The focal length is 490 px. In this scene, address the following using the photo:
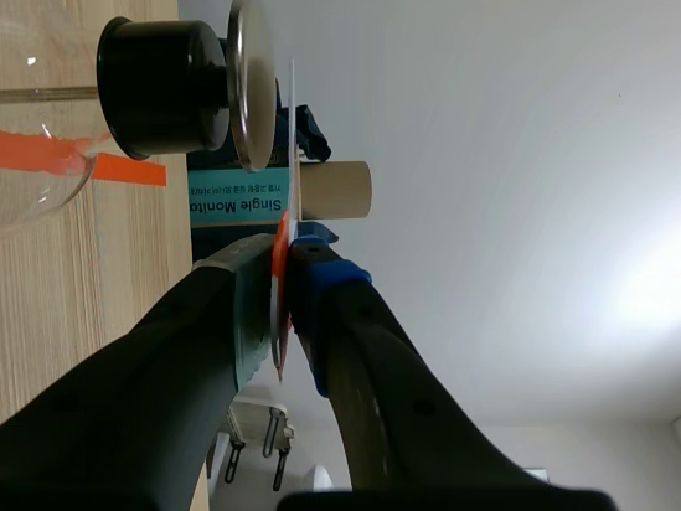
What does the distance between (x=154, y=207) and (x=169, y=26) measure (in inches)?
12.89

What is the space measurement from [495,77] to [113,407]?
1.14m

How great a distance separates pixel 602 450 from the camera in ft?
8.20

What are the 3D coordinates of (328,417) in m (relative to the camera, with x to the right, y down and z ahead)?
(-0.066, 0.842, 2.548)

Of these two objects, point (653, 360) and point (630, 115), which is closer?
point (630, 115)

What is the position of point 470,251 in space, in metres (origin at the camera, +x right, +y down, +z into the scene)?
(0.400, -0.014, 1.501)

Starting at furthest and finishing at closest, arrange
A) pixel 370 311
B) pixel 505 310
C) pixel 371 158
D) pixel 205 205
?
1. pixel 505 310
2. pixel 371 158
3. pixel 205 205
4. pixel 370 311

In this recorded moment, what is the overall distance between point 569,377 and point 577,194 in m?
1.15

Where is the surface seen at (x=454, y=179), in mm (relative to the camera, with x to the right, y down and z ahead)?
(299, -201, 1278)

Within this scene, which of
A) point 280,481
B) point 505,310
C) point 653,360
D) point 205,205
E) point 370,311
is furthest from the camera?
point 280,481

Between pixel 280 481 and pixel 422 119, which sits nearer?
pixel 422 119

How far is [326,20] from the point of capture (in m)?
0.96

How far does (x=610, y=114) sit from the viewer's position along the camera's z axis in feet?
3.69

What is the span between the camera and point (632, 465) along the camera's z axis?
244.7cm

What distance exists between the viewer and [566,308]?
1.73 m

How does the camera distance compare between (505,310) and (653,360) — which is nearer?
(505,310)

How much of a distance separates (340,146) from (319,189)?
0.58 m

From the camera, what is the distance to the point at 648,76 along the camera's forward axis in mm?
1052

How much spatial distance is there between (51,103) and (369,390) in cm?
11.6

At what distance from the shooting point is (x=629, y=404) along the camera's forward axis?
236.0cm

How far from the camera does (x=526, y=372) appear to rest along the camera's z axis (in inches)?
83.55

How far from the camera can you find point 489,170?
1254 millimetres

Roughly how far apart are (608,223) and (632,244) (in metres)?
0.14
